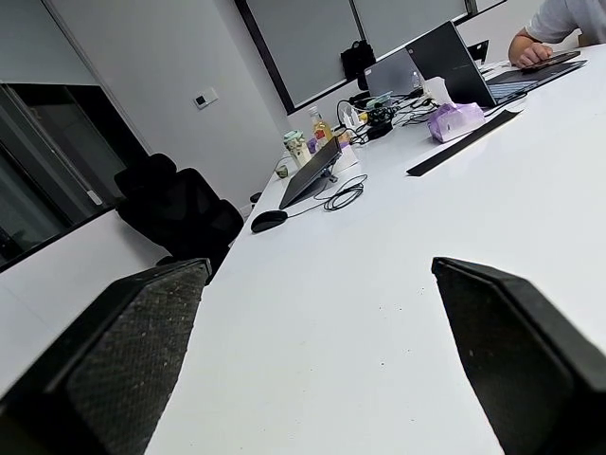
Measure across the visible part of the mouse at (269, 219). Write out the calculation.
True size ≈ 10.3 cm
Endpoints: (251, 226), (286, 213)
Size in pixels = √((286 - 251)² + (226 - 213)²) = 37 px
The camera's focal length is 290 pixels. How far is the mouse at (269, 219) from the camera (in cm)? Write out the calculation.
Distance from the camera = focal length · true size / size in pixels = 290 · 10.3 / 37 = 80.7 cm
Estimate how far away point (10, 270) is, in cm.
89.1
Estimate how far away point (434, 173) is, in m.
0.576
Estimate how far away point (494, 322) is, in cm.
6.5
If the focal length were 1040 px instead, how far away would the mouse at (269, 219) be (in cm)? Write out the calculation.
Distance from the camera = focal length · true size / size in pixels = 1040 · 10.3 / 37 = 289.5 cm
